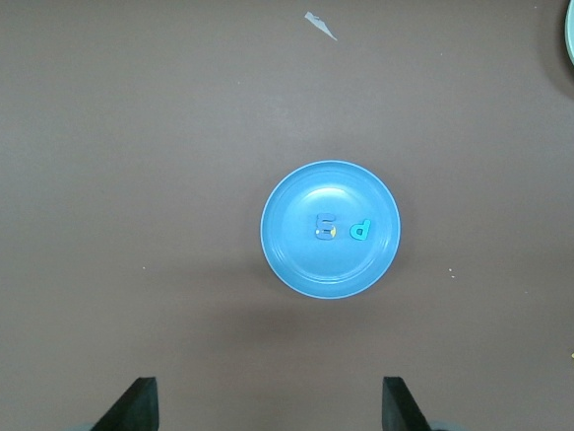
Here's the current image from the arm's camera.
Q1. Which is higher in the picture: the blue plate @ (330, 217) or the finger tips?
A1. The blue plate @ (330, 217) is higher in the picture.

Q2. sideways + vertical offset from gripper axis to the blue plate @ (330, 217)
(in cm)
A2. It's 6.0 cm right and 6.2 cm up in the gripper's frame.

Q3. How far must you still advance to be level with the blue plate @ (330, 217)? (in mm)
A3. Still 394 mm.

